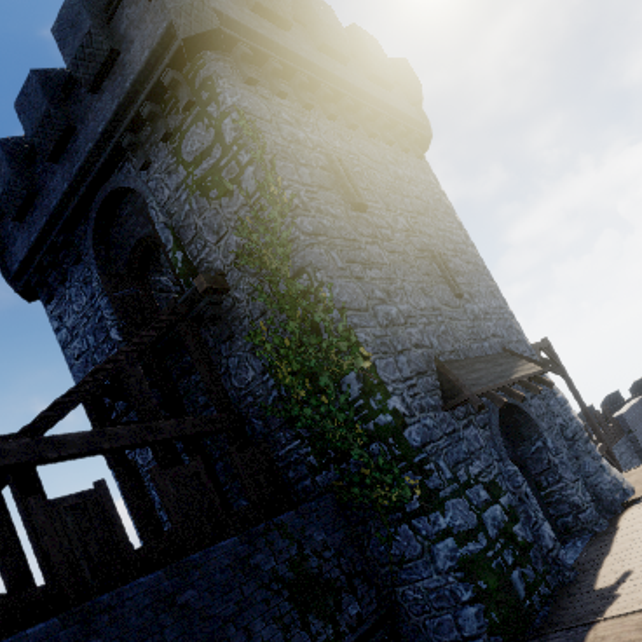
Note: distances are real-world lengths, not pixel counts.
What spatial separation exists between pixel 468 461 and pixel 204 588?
238 inches

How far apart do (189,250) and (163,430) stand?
15.9 feet

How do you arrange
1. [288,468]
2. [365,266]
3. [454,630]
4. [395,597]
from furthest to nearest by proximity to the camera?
[365,266]
[288,468]
[395,597]
[454,630]

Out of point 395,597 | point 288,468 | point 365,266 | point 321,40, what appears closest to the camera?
point 395,597

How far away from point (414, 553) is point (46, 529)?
6.30 meters

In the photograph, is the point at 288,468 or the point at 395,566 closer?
the point at 395,566

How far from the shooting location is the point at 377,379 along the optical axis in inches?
423

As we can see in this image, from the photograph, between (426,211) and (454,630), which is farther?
(426,211)

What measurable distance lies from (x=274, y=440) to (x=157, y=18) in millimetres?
9550

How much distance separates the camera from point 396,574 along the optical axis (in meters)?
10.4

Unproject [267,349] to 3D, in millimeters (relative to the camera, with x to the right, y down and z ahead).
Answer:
(-1110, 679, 12188)

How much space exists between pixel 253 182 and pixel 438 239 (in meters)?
6.88

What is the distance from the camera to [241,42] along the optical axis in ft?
45.1

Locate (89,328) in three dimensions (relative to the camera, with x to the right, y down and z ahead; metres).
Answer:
(-6.59, 0.34, 16.83)

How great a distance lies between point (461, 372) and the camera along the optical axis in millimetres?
12760

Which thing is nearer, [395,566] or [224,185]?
[395,566]

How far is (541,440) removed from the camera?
14.9 m

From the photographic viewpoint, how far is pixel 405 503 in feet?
33.7

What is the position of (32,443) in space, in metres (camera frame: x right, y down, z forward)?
(-4.32, 1.91, 8.67)

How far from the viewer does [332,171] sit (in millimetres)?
14388

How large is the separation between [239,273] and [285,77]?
5697 mm

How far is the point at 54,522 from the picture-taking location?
8.05 metres

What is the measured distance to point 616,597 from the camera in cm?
923
